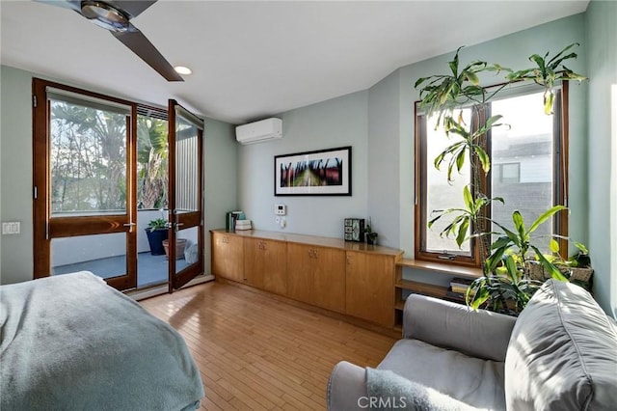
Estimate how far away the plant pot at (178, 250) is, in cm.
347.1
